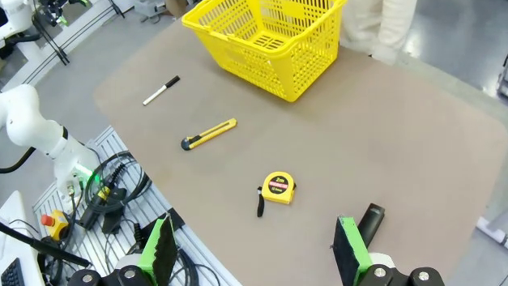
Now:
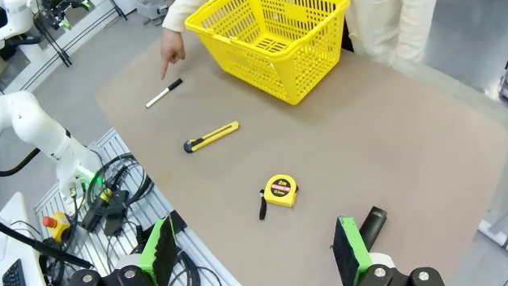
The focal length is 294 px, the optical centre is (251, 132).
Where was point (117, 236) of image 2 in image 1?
[115, 234]
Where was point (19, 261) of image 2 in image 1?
[17, 260]
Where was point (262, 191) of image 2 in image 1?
[259, 188]
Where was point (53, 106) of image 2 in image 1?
[50, 104]
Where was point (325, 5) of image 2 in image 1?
[322, 2]
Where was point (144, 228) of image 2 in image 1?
[142, 226]
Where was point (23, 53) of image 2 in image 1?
[20, 52]
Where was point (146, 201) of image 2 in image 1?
[144, 199]
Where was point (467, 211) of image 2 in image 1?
[466, 208]
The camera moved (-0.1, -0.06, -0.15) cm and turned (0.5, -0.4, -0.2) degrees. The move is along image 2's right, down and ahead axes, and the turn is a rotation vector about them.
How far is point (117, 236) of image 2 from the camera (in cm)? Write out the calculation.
Same point in image 1: (115, 234)
Lens distortion: too large to triangulate
Depth by eye ≈ 77.7 cm
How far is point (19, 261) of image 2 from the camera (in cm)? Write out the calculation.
Same point in image 1: (17, 260)
Lens distortion: too large to triangulate
Depth by eye ≈ 72.4 cm
